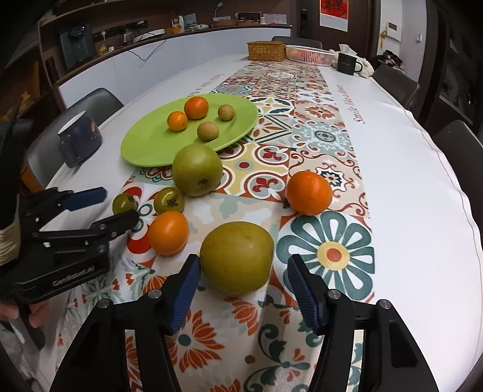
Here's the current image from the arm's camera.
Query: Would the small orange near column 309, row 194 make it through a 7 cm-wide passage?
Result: Yep.
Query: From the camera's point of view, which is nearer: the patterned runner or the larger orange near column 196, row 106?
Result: patterned runner
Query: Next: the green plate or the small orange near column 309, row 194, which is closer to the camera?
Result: small orange
